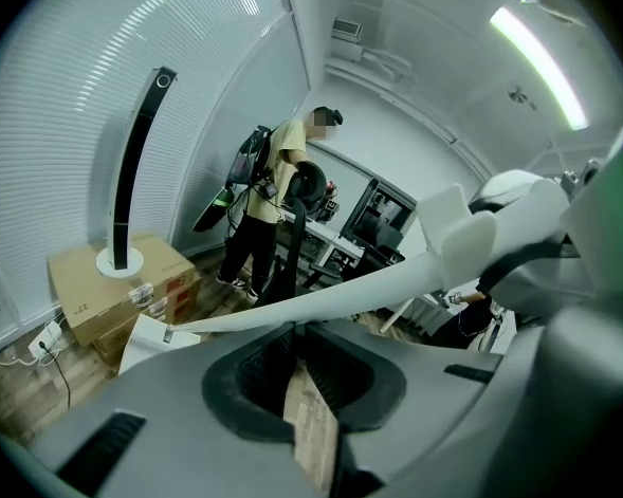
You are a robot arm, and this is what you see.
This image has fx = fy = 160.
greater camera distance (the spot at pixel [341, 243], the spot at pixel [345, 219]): The spot at pixel [345, 219].
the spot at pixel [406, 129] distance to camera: 1.85 metres.
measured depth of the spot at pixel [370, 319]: 2.19 metres.
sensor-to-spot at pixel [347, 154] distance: 2.09 metres.
